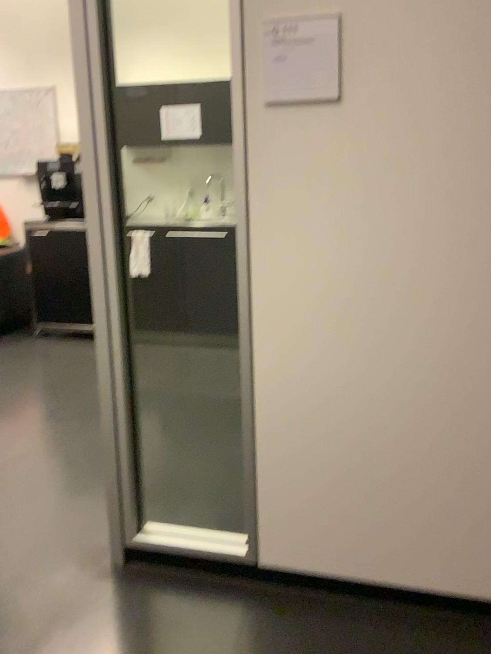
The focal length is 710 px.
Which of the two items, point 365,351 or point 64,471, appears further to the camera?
point 64,471

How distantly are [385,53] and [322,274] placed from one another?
0.61m

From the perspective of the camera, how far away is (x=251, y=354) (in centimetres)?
212

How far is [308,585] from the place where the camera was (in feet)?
7.43

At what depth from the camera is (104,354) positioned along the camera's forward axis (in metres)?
2.30

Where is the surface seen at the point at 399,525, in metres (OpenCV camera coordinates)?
(0.45, 0.58, 2.11)

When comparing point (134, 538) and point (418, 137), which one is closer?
point (418, 137)

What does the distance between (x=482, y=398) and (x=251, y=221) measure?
808 millimetres

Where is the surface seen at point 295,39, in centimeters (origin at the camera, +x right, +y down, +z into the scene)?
(13, -76, 187)

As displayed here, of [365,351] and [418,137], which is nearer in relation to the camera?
[418,137]

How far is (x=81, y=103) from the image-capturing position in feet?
6.85

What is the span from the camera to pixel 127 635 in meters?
2.10

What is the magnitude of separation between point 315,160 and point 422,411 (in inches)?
30.0

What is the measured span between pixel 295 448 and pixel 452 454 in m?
0.46

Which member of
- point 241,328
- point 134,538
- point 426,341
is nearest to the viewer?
point 426,341

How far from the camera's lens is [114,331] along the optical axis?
2.27 meters

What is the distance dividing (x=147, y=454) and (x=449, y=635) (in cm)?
167

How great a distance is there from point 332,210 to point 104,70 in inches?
31.3

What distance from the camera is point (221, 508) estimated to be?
9.29ft

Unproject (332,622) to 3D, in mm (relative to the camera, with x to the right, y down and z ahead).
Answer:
(254, 864, 2111)

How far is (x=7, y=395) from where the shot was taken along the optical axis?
13.8 ft

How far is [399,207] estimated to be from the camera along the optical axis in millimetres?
1890

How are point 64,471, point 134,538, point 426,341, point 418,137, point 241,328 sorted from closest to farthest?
1. point 418,137
2. point 426,341
3. point 241,328
4. point 134,538
5. point 64,471
